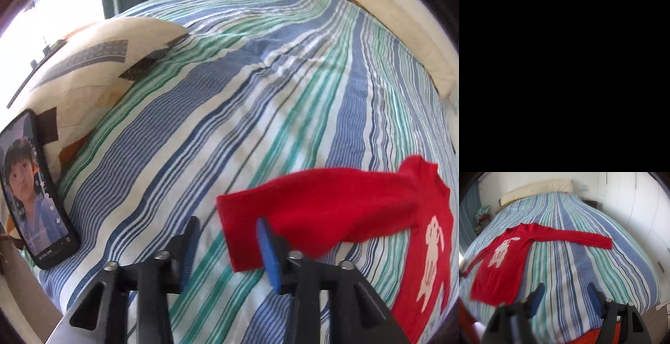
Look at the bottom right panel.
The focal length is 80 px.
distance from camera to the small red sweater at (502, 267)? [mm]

Approximately 247 mm.

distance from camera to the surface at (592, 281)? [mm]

Approximately 207 mm.

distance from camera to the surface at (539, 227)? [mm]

Approximately 408 mm.

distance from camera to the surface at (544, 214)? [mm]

Approximately 596 mm.

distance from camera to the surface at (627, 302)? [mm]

Approximately 136 mm.

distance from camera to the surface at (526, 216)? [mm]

Approximately 703 mm.

